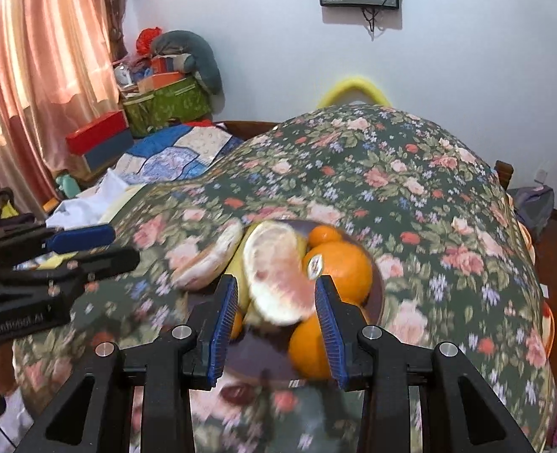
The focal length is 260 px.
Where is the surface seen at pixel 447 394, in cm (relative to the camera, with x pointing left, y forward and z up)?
(-4.5, 4.7, -4.5)

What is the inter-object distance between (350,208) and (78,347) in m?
0.40

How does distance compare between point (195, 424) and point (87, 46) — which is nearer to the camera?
point (195, 424)

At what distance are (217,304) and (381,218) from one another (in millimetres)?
289

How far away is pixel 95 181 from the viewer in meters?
0.88

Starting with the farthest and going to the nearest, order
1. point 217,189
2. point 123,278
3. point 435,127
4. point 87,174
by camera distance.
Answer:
point 87,174 → point 435,127 → point 217,189 → point 123,278

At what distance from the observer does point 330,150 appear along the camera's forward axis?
47.3cm

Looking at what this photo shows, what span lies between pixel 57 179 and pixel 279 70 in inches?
61.45

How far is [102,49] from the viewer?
3.759 ft

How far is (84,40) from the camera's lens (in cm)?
100.7

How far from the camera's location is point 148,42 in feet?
4.53

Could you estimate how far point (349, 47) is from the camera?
3.564 ft

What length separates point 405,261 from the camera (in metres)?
0.27

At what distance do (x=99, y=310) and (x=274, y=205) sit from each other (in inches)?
10.87

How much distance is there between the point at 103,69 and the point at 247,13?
1.01 metres

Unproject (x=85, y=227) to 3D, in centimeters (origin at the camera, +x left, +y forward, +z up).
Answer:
(14.8, 16.0, -0.2)

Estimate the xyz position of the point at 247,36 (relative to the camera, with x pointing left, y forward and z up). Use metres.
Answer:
(0.179, 1.244, 1.129)

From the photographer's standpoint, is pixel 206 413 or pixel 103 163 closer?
pixel 206 413

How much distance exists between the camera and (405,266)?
0.26 meters

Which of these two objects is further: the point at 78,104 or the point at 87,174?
the point at 78,104

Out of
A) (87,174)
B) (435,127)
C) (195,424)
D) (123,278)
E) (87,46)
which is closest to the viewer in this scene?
(195,424)

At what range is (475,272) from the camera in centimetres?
23.8

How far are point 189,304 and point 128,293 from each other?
86 mm
